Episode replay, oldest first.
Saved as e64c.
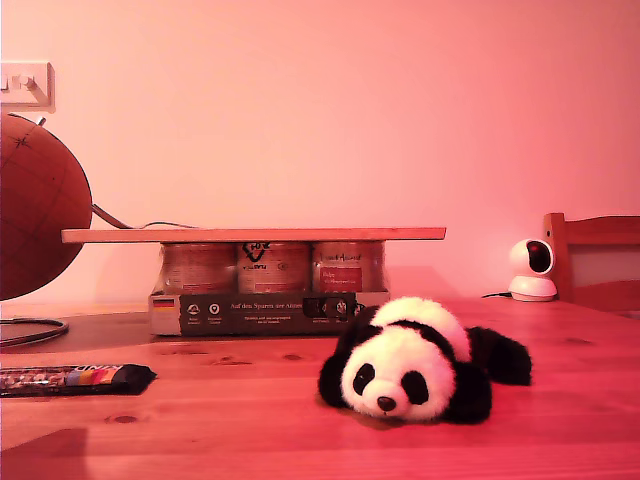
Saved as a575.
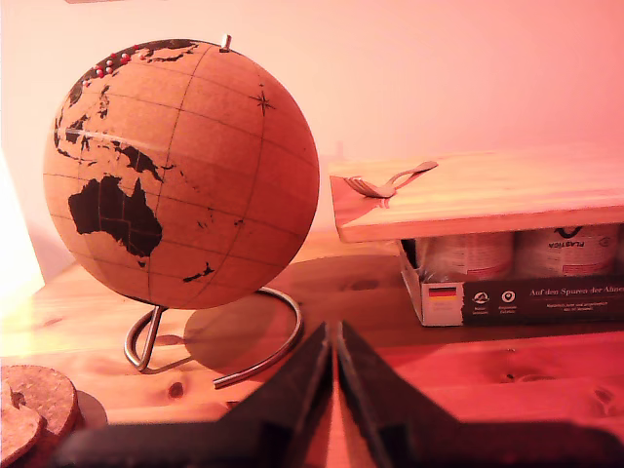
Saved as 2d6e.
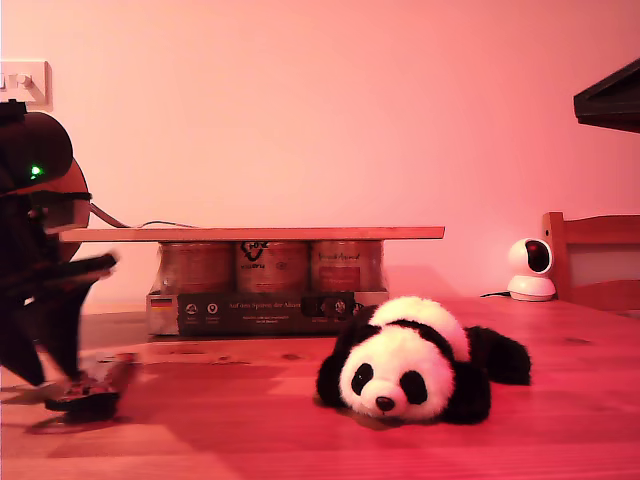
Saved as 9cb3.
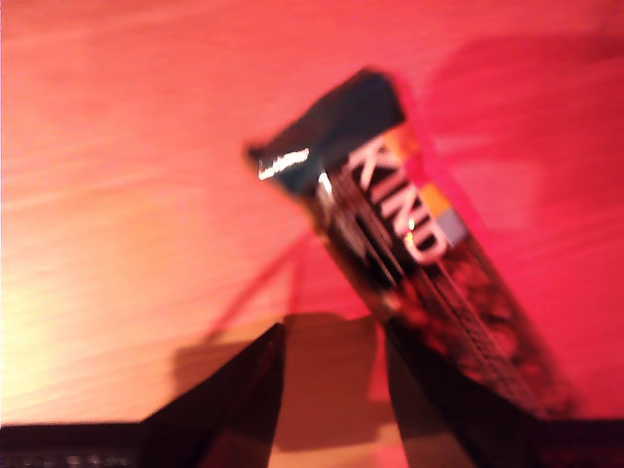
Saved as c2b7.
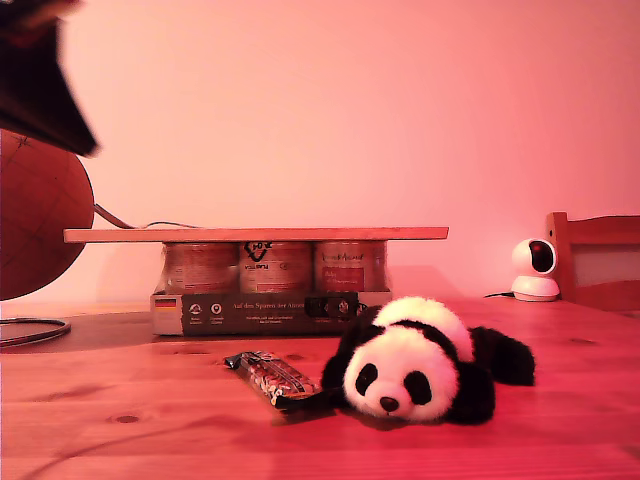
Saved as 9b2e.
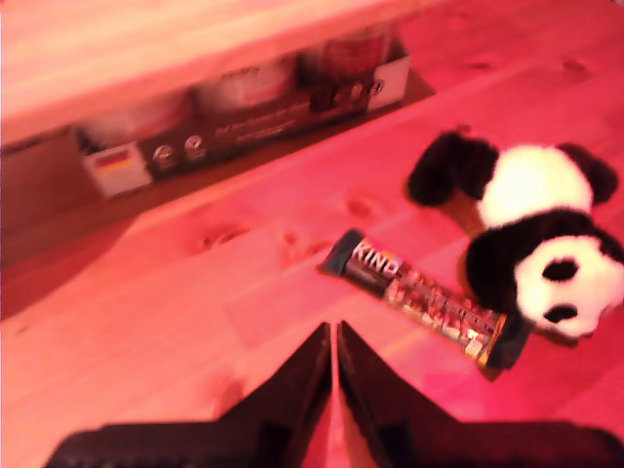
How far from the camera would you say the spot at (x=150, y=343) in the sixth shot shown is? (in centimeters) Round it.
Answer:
Around 33 centimetres
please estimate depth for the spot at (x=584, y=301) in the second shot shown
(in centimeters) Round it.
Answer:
Around 44 centimetres
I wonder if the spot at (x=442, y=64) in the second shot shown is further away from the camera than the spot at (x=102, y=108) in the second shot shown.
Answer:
Yes
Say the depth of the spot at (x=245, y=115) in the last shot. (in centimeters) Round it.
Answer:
Around 40 centimetres
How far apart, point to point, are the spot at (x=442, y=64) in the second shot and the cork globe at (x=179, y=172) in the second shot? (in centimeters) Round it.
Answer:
Around 53 centimetres
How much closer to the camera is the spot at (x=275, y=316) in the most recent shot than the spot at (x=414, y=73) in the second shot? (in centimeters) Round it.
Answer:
37 centimetres
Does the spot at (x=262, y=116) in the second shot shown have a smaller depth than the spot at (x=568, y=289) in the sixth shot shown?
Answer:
No
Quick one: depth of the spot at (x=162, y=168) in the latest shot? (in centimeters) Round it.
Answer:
Around 40 centimetres
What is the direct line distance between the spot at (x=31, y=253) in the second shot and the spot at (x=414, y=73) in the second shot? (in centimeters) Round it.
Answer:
Around 72 centimetres
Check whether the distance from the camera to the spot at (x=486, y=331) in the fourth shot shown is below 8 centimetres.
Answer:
No
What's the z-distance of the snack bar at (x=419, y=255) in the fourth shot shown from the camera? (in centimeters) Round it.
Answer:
Around 13 centimetres
